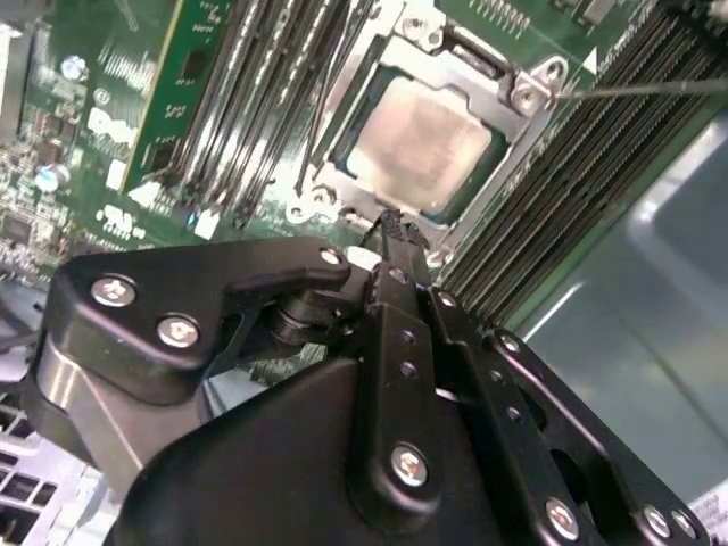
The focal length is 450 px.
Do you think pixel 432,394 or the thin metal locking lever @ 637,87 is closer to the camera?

Pixel 432,394

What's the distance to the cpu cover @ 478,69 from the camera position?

0.154 m

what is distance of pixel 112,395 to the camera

0.065 m

